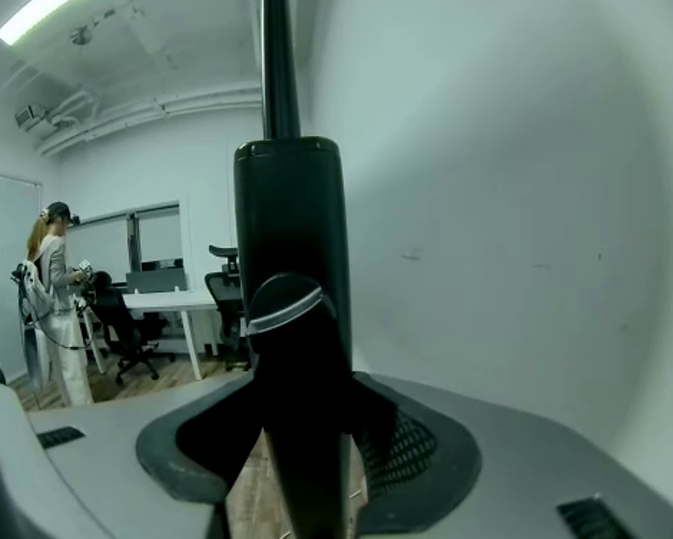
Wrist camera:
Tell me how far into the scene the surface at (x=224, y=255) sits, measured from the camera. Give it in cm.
It's roughly 131.8 centimetres from the lens.
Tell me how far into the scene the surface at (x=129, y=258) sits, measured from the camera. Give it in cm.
It's roughly 200.2 centimetres from the lens.
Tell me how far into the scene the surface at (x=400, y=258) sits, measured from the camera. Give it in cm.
It's roughly 77.2 centimetres from the lens.
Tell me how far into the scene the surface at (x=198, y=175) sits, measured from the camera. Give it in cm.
It's roughly 202.4 centimetres from the lens.
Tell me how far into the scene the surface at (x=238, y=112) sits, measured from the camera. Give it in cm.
It's roughly 203.2 centimetres from the lens.
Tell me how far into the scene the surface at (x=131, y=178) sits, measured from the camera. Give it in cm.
It's roughly 182.5 centimetres from the lens.
